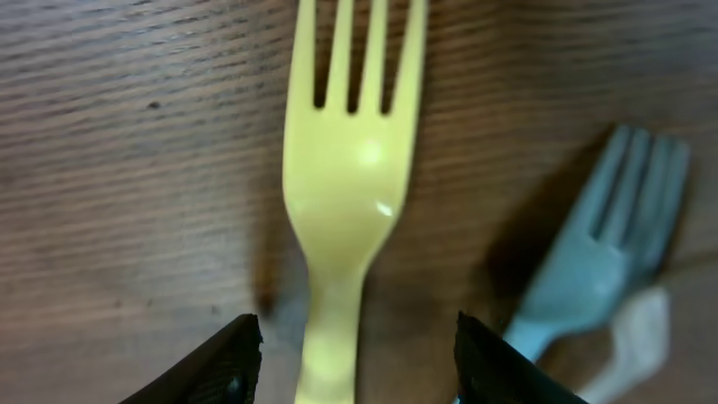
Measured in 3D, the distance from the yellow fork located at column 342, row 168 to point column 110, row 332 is 8.9 centimeters.
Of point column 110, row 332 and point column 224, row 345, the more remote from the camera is point column 110, row 332.
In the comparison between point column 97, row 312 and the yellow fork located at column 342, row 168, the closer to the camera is the yellow fork located at column 342, row 168.
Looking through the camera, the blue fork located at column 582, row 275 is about 8.2 centimeters away.
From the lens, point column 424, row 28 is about 6.4 centimeters away.
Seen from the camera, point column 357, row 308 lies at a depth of 8.7 centimeters.
